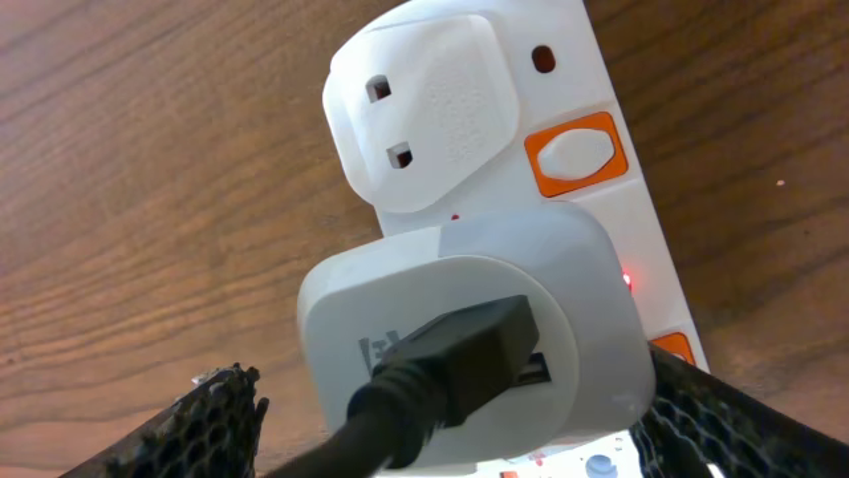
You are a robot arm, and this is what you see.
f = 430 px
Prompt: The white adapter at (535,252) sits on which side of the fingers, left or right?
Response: With the gripper as reference, the white adapter at (535,252) sits to the right.

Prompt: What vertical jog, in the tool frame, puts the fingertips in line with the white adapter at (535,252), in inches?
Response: In the tool frame, the white adapter at (535,252)'s up/down displacement from the approach line is 1.5 inches up.

